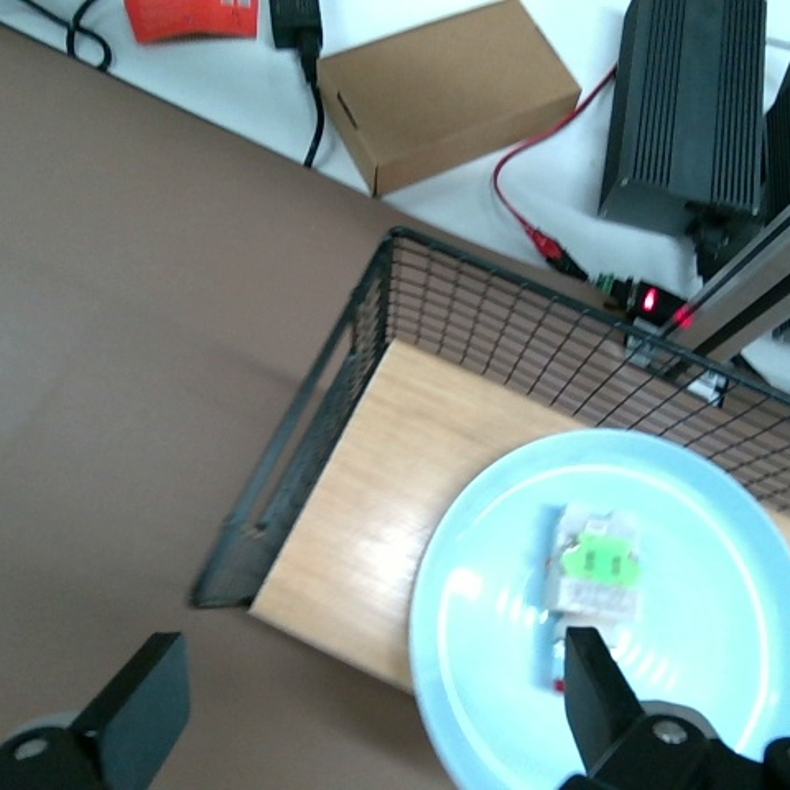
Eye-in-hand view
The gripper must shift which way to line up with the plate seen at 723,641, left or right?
right
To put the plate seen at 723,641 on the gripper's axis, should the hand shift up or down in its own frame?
down
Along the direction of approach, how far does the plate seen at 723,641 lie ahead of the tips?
0.126m
